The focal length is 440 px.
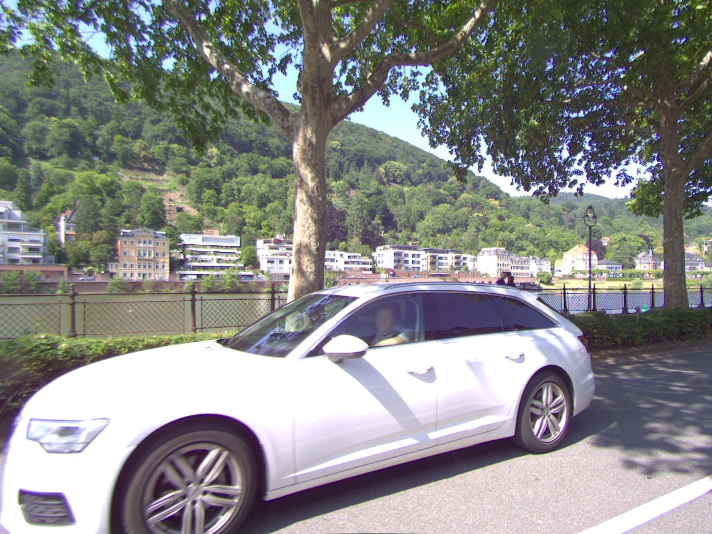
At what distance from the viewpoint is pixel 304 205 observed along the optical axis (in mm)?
8161

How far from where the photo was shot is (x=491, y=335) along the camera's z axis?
11.8 ft

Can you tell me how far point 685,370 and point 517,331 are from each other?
5.37 m

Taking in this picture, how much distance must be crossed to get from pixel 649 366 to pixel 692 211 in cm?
2797

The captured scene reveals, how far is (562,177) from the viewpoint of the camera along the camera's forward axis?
21.9 metres

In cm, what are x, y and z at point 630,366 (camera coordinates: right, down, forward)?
(489, 169, 757)

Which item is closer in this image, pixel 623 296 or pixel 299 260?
pixel 299 260

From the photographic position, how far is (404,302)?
3.36m

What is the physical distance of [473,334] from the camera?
11.4 ft

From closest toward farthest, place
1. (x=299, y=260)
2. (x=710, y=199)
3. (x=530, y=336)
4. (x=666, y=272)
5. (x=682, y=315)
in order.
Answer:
(x=530, y=336) → (x=299, y=260) → (x=682, y=315) → (x=666, y=272) → (x=710, y=199)

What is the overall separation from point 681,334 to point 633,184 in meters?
19.6

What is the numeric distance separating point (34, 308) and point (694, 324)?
15.7 m

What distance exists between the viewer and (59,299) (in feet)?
31.9

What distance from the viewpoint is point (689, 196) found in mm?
27397

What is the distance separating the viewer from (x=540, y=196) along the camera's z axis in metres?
23.0

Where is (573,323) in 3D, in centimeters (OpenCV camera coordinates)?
(219, 55, 430)

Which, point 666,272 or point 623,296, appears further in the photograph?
point 623,296

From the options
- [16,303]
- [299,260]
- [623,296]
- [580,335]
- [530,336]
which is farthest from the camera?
[623,296]

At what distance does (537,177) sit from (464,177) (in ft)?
11.5

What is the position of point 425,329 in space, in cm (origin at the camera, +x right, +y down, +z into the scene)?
(63, 54, 392)

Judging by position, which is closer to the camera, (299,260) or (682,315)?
(299,260)

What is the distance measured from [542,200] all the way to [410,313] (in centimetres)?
2246

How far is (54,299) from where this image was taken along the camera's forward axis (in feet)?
31.9
